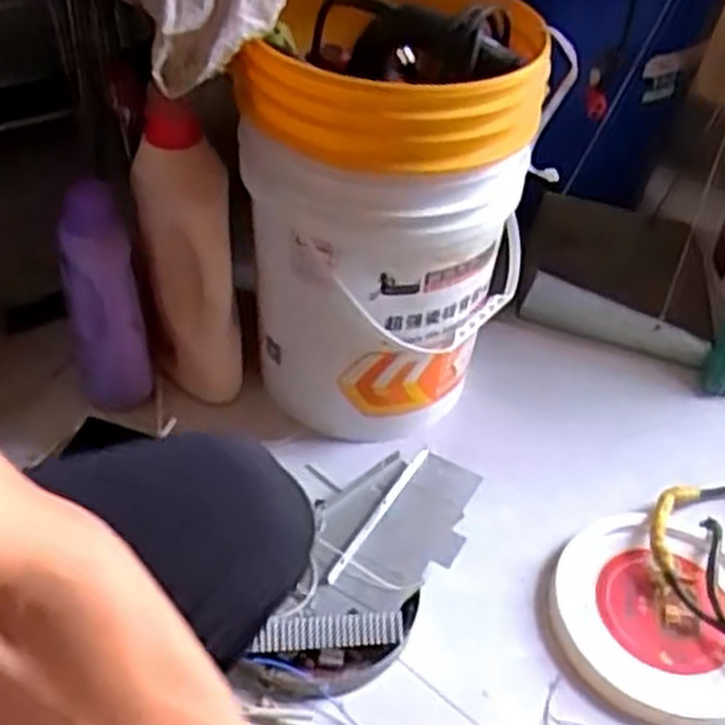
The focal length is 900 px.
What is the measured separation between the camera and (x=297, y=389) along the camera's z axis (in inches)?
41.91

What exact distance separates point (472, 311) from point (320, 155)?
0.264m

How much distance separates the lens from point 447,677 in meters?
0.871

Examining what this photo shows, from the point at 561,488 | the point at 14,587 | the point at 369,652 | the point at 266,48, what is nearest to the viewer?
the point at 14,587

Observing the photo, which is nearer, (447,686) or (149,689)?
(149,689)

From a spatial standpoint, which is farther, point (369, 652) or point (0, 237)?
point (0, 237)

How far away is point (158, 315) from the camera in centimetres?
105.5

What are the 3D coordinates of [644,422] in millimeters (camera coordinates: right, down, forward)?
(360, 75, 1157)

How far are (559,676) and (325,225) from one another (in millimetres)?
486

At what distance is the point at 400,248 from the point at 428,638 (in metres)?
0.378

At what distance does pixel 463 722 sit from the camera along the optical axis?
844 mm

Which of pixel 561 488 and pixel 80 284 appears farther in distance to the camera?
pixel 561 488

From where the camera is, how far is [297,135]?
32.13 inches

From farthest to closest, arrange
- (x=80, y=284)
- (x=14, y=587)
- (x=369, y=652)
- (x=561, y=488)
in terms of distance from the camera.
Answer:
(x=561, y=488) → (x=80, y=284) → (x=369, y=652) → (x=14, y=587)

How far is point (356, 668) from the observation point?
85.4 centimetres

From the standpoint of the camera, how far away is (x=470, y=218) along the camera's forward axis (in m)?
0.861

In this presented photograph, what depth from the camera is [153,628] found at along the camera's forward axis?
38.2cm

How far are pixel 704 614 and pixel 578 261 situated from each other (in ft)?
1.972

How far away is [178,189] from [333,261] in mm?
198

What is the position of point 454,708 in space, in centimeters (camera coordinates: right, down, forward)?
(8.5, 31.7, 85.3)

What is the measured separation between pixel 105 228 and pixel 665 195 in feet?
2.867

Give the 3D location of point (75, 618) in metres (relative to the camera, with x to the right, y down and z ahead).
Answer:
(-0.112, 0.100, 0.362)

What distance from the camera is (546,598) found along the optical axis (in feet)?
3.034
